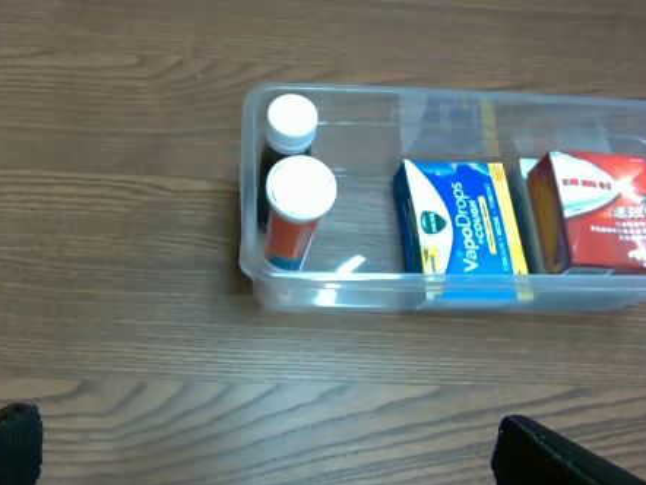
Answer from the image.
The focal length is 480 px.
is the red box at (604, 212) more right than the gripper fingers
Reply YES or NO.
YES
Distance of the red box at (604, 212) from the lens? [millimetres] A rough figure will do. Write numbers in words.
three hundred fifteen millimetres
